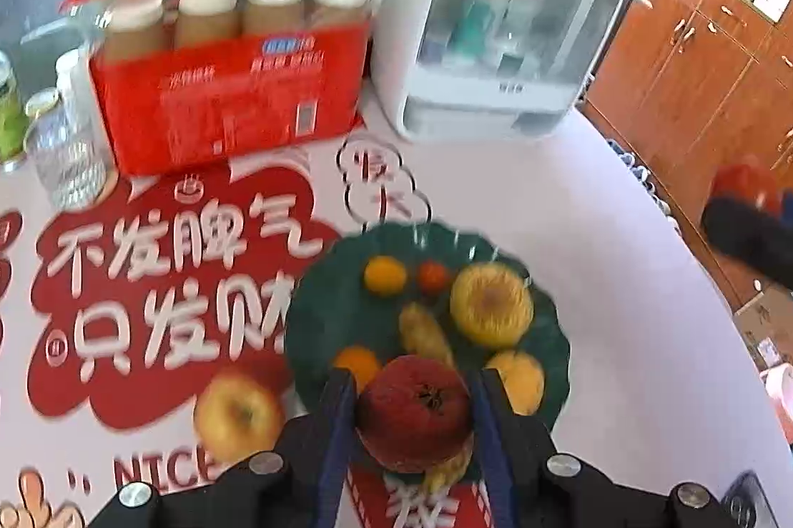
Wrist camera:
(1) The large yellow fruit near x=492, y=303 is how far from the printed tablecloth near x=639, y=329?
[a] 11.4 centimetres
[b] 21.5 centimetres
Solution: b
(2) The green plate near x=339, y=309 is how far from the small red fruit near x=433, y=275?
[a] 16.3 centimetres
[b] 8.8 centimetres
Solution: b
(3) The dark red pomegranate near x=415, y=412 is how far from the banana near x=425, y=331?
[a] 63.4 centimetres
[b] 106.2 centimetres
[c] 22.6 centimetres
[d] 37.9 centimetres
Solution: c
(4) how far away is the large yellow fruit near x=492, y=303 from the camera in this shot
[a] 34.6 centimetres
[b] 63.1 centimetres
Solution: a
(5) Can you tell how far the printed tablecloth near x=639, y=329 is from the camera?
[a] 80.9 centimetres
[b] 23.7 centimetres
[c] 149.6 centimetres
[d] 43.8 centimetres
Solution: d
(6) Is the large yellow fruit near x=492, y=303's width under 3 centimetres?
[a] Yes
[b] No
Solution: b
